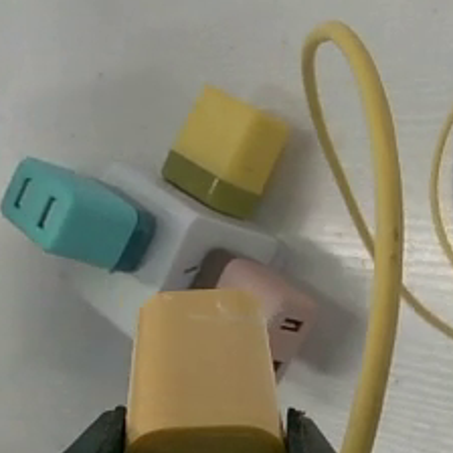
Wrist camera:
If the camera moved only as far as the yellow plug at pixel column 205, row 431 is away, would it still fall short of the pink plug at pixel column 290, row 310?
yes
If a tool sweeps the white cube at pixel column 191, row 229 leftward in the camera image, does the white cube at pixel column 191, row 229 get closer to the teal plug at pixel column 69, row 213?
yes
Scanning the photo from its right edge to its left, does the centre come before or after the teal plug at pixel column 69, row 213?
before
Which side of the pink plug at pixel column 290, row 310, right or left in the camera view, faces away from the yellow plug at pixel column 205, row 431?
right
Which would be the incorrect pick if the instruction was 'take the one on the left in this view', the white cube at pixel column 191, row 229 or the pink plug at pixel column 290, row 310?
the pink plug
